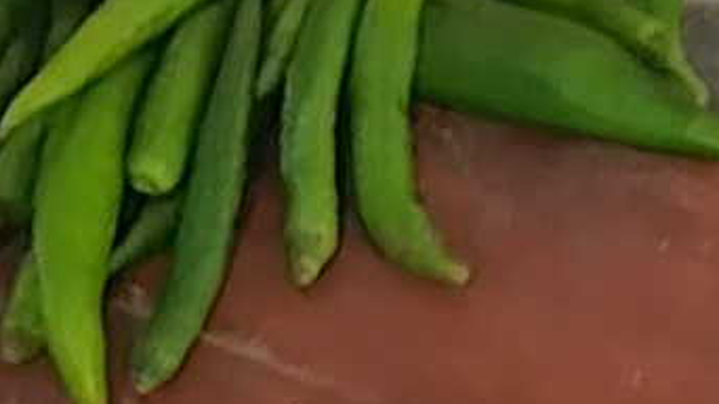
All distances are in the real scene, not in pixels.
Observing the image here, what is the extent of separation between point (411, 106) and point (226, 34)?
2.50 inches

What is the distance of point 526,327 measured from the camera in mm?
459

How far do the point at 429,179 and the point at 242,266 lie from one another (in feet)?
0.214

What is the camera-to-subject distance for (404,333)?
465 mm

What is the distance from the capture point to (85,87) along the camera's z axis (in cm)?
49.2

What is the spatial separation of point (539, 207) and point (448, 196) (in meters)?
0.029

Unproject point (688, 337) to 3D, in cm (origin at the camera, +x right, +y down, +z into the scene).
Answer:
(9.7, 4.0, 45.0)

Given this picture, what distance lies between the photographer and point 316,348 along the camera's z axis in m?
0.468

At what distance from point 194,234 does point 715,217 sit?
161 mm

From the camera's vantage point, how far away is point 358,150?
1.575ft

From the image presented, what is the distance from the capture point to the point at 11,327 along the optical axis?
47.9 centimetres

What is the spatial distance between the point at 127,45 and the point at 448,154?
10.8 centimetres

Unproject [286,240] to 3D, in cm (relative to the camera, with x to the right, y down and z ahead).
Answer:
(-2.2, 1.2, 47.8)

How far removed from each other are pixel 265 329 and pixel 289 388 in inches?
0.87

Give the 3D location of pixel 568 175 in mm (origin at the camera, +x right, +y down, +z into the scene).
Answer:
(67, -8, 491)

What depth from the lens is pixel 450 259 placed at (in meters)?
0.467

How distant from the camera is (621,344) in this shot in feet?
1.478

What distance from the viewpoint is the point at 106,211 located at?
0.472m
